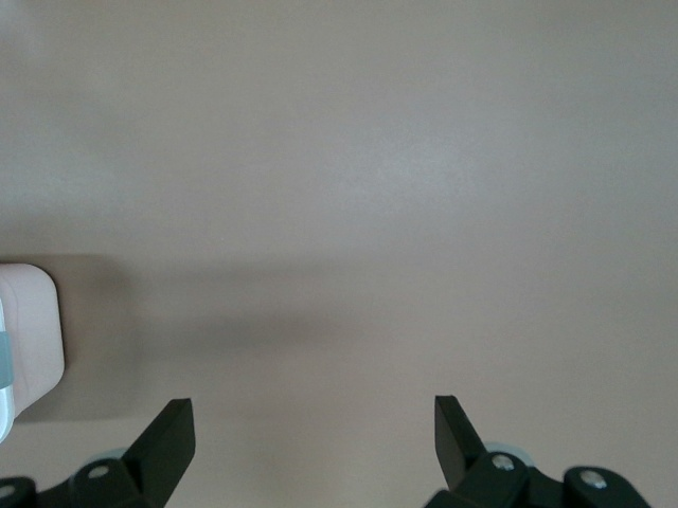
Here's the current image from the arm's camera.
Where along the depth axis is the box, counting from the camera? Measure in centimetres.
~52.4 cm
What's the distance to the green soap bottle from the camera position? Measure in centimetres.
Not visible
